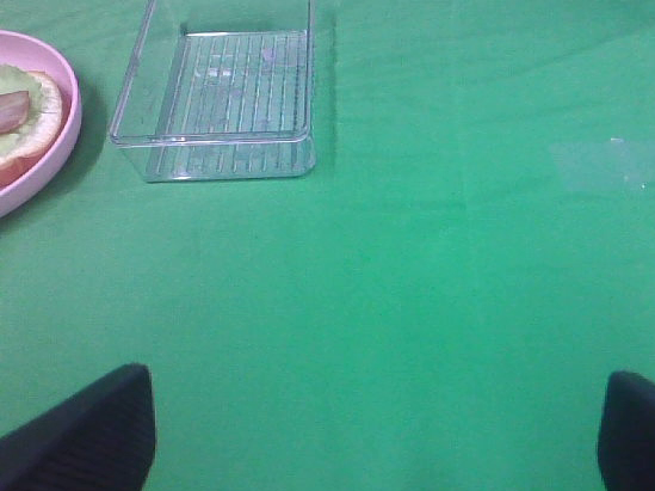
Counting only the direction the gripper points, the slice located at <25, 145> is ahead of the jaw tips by 32.7 cm.
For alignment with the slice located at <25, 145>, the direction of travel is left.
